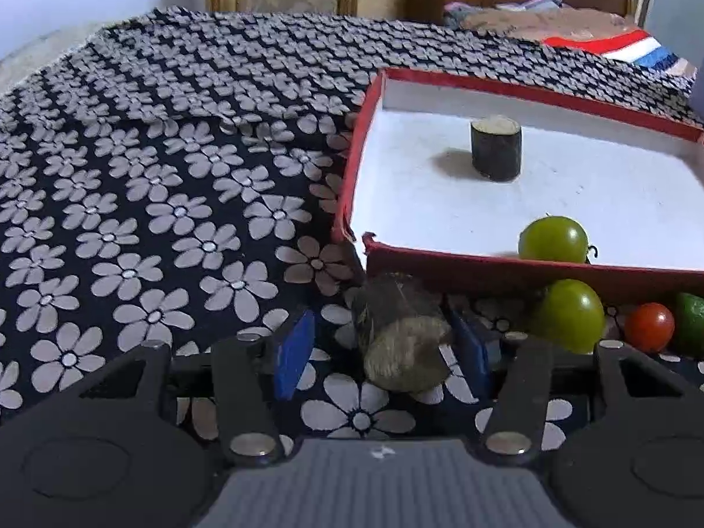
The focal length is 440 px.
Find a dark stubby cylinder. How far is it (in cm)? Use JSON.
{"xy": [400, 322], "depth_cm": 12.9}
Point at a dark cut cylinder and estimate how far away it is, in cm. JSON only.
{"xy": [494, 138], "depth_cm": 26.6}
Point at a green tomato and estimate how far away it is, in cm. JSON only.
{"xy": [552, 238], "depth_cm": 19.7}
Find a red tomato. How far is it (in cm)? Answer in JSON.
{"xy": [649, 327], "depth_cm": 17.1}
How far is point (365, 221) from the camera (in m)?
0.228
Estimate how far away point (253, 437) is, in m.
0.062
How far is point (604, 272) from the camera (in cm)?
17.7
